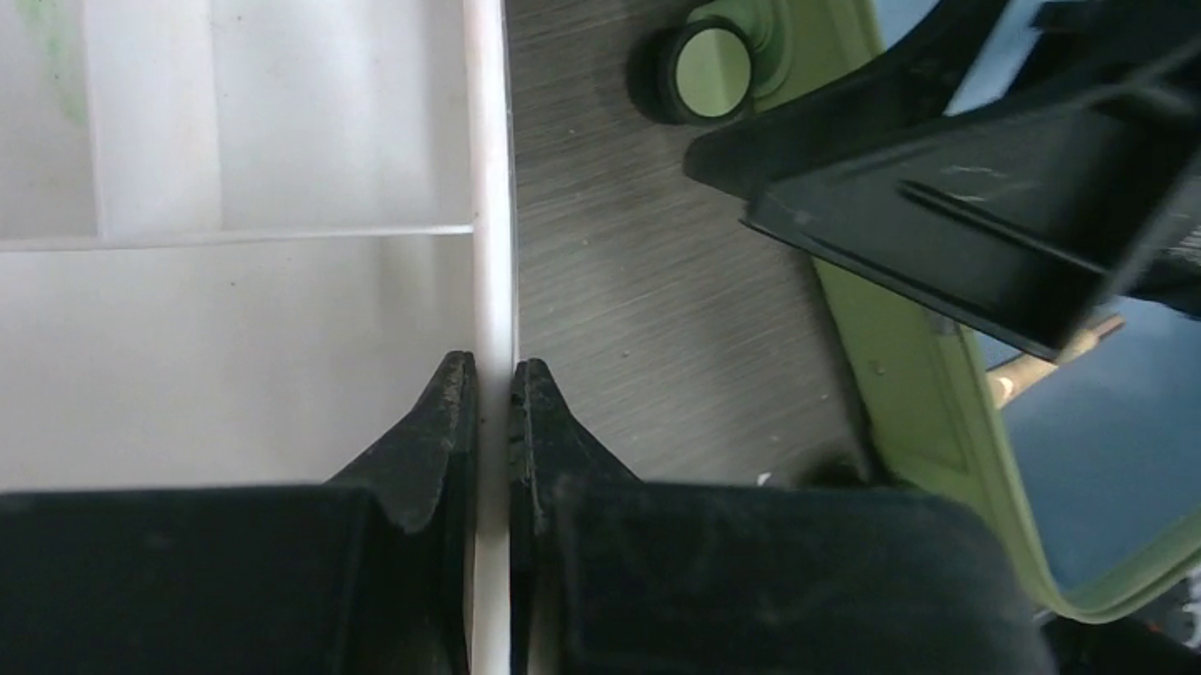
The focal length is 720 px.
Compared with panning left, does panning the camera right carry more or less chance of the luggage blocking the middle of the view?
more
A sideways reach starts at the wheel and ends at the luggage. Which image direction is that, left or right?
right
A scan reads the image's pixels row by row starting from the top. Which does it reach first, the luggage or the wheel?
the wheel
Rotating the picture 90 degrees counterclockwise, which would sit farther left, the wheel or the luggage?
the wheel
